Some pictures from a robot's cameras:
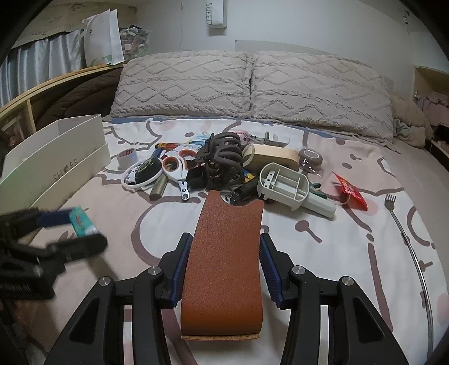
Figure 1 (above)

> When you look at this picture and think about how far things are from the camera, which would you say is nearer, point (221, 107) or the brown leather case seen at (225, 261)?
The brown leather case seen at (225, 261).
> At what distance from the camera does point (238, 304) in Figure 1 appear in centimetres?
7.6 centimeters.
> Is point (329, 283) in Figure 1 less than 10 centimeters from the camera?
Yes.
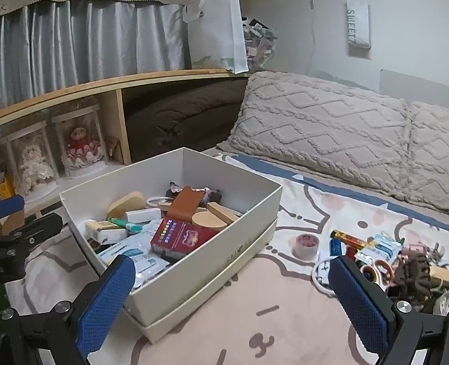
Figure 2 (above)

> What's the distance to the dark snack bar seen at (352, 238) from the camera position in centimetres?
39.0 centimeters.
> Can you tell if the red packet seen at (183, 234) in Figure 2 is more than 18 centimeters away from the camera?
Yes.
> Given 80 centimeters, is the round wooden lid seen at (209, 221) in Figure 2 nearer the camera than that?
Yes.
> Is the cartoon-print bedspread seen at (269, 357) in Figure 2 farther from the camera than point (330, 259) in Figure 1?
Yes.
